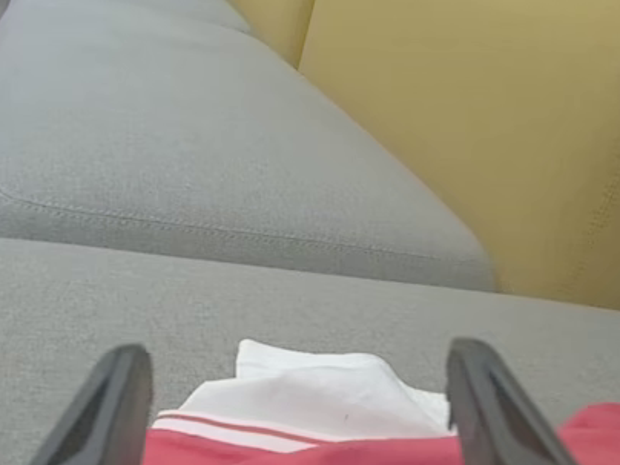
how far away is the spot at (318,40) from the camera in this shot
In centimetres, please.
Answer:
163.5 centimetres.
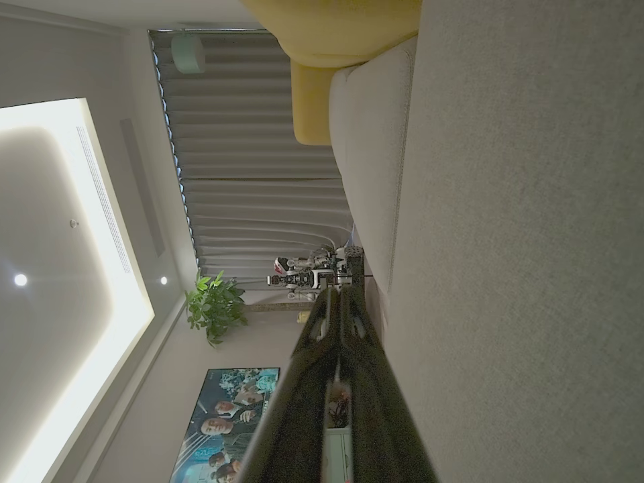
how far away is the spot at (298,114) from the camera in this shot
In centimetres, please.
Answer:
284.7 centimetres.
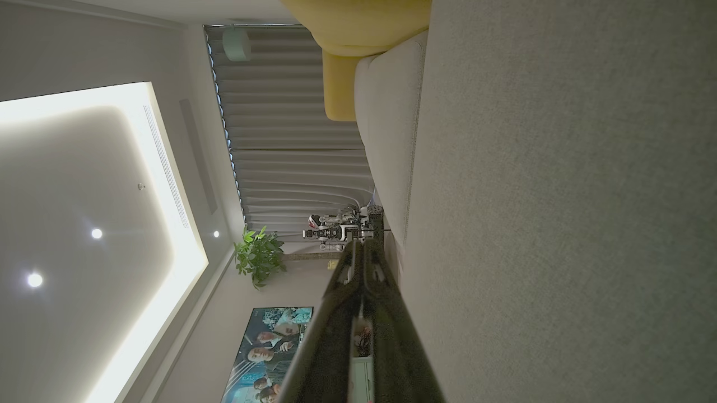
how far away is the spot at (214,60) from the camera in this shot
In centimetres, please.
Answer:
330.9 centimetres.
